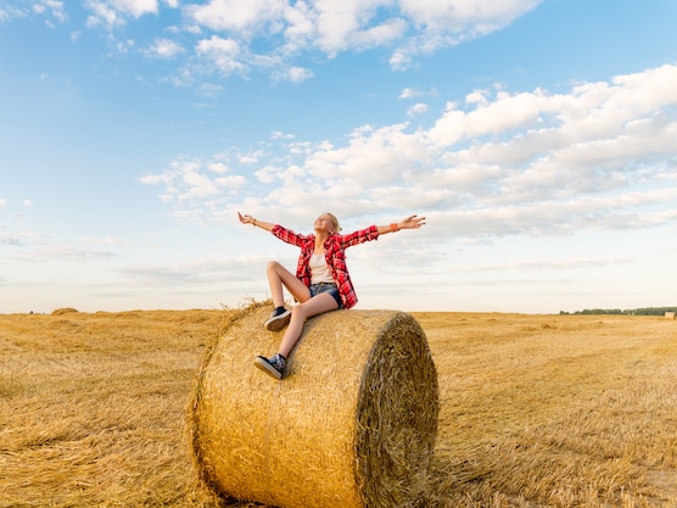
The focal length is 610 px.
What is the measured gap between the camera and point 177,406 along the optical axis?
310 inches

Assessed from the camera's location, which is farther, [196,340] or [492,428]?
[196,340]

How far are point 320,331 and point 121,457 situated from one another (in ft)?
7.82

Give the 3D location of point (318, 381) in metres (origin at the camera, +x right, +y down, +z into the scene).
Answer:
(-0.15, 0.92, 4.40)

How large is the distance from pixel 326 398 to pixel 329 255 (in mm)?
1450

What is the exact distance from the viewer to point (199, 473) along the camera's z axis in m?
4.80

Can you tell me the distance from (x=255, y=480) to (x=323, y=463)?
669 millimetres

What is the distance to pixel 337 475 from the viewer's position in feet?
13.8

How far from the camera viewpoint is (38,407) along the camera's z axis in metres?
7.65

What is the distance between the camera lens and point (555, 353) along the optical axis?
1471 cm

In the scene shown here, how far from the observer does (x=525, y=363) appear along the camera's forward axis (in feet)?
41.9

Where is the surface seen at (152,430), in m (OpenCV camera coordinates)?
(-2.01, 1.91, 6.57)

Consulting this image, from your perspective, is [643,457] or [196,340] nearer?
[643,457]

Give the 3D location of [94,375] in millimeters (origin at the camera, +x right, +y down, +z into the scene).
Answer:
(-4211, 2103, 10448)

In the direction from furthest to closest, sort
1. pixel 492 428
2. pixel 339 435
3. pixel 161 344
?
1. pixel 161 344
2. pixel 492 428
3. pixel 339 435

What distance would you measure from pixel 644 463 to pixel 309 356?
3.52 m

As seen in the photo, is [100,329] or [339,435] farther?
[100,329]

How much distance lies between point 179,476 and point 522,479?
9.45 ft

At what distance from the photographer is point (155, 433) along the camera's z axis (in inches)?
253

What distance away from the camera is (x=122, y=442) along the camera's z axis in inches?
238

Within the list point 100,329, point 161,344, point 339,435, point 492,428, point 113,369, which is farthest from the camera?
point 100,329

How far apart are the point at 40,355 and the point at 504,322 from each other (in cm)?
1935

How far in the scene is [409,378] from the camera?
17.4 feet
